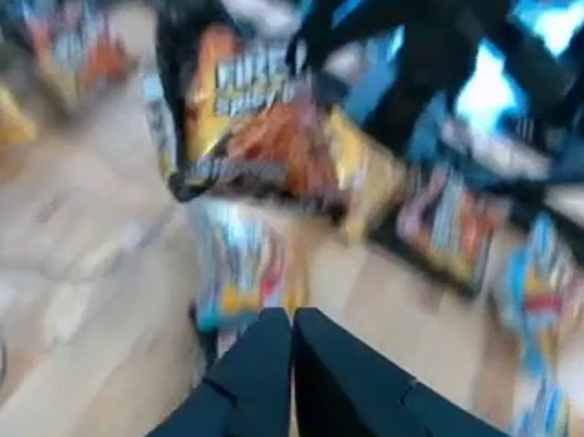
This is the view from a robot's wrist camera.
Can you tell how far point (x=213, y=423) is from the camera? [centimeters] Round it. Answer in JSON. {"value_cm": 6}
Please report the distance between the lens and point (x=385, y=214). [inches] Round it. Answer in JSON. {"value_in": 25}
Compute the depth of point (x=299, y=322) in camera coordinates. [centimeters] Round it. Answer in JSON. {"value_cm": 10}
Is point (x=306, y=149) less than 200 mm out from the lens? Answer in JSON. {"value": false}
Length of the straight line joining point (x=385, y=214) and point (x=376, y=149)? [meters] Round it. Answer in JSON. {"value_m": 0.12}
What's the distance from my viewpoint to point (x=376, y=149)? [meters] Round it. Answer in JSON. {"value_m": 0.73}
